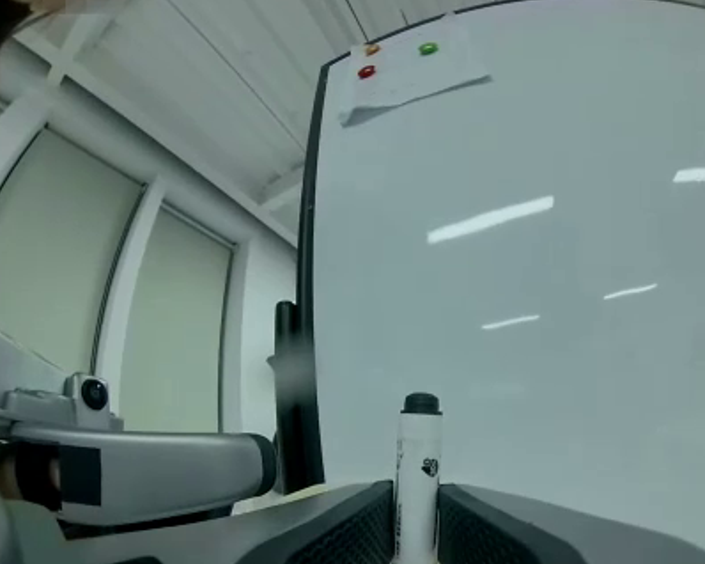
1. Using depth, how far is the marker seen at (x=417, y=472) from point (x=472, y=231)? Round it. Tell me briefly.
The vector from the marker seen at (x=417, y=472) to point (x=472, y=231) has a length of 17 centimeters.
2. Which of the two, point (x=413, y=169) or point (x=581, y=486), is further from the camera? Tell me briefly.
Comparing point (x=581, y=486) and point (x=413, y=169), the more distant object is point (x=413, y=169).
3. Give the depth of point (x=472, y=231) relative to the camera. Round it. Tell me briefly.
The estimated depth of point (x=472, y=231) from the camera is 20 centimeters.
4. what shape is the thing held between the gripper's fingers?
a cylinder
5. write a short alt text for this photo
a gripper holds a marker up in front of a big whiteboard.
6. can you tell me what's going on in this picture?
a robot gripper is holding a white marker with a dark cap upright in front of a whiteboard, with another robot arm off to the left.
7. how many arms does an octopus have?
eight
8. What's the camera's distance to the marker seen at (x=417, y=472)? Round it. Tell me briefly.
The depth of the marker seen at (x=417, y=472) is 8 centimeters.
